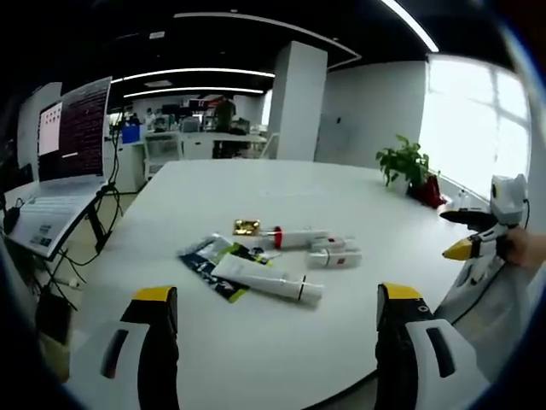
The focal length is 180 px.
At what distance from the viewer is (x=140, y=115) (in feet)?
14.146

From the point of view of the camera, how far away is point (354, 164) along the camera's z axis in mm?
3062

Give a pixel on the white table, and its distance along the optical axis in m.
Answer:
(256,196), 0.625 m

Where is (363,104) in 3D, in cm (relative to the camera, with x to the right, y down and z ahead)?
(156.1, -181.9, 265.0)

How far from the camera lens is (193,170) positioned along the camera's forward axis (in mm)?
844

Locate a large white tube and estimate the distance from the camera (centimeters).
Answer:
(266,279), 27.7 centimeters

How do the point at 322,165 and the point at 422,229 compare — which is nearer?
the point at 422,229

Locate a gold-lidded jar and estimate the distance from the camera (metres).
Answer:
[246, 225], 0.453 metres

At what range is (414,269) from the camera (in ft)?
1.111

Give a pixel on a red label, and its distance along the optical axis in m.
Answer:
[334,257], 0.341 m

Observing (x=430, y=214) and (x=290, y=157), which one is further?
(x=290, y=157)

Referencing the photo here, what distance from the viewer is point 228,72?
167.72 inches

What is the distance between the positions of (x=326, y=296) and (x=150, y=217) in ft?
1.572

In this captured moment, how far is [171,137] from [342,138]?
9.823 feet

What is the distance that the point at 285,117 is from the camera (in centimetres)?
271.5

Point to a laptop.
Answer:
[60, 172]

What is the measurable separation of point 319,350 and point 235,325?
12.4cm

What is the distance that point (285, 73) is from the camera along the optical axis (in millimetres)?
2427

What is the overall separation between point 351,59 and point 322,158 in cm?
232.0

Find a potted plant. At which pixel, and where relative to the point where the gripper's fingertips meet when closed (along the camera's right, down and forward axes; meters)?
[405, 162], offset (0.741, -0.293, 0.703)

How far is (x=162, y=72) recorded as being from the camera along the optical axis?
2999 millimetres

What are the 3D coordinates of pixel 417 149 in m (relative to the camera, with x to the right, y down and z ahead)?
(0.919, -0.365, 0.876)
